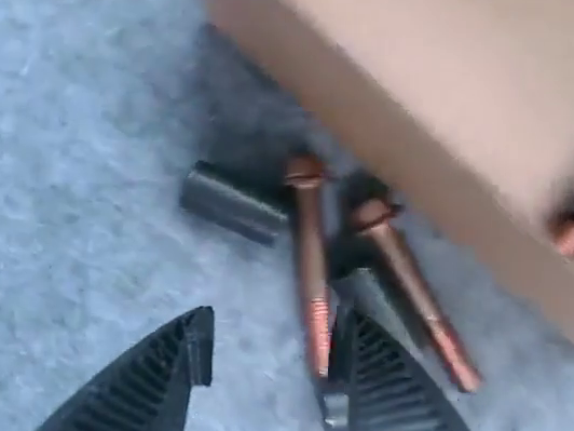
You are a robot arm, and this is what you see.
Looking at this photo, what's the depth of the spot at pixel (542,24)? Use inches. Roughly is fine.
7 inches.
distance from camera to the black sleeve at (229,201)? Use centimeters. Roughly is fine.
16 centimeters.
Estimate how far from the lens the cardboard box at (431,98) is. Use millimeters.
178 millimeters.
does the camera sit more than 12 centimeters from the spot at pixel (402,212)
Yes.
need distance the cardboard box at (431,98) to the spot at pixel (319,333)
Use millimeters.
92 millimeters.
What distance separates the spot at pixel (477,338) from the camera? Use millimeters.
170 millimeters.
